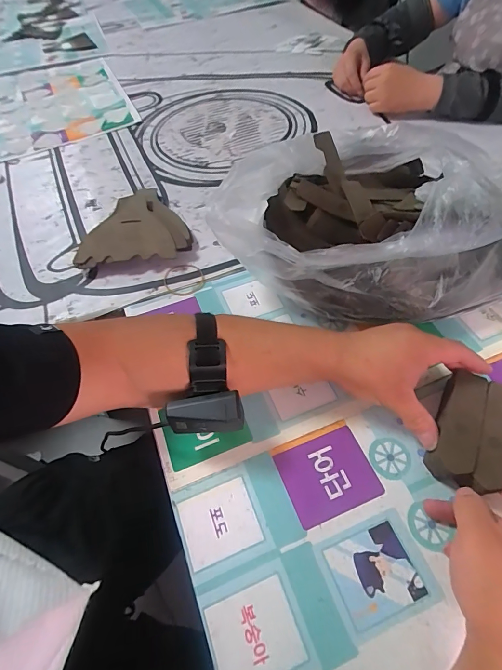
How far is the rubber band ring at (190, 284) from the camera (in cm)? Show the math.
Edges: (163, 280), (205, 280)
True size: about 5.9 cm
Size in the image = 205 - 163 = 42 px
Focal length: about 360 px
Depth = focal length * true size / size in the image = 360 * 5.9 / 42 = 50.6 cm
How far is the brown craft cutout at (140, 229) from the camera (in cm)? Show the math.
Edges: (74, 256), (193, 241)
True size: about 18.6 cm
Size in the image = sqrt((193 - 74)^2 + (256 - 241)^2) = 120 px
Depth = focal length * true size / size in the image = 360 * 18.6 / 120 = 55.8 cm
